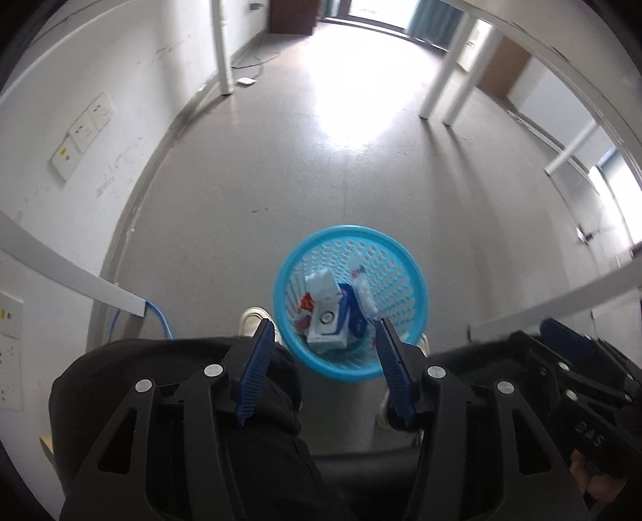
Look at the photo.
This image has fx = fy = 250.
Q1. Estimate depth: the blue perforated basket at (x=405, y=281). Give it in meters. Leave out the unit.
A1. 0.458

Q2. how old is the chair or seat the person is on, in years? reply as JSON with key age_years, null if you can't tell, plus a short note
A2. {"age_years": null, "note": "can't tell its age from a photo"}

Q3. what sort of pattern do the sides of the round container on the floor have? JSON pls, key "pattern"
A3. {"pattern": "rows of small holes"}

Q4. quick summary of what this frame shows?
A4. A view down past black gripper fingers and someone's dark-clothed legs to a blue basket with some packaging in it on a grey floor, with white walls and table legs around.

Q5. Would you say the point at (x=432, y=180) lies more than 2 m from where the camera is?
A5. Nope

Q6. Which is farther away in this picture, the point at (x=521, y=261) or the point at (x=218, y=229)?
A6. point at (x=521, y=261)

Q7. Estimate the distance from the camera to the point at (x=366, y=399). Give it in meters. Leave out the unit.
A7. 0.560

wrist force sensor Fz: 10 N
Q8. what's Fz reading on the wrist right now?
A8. 10 N

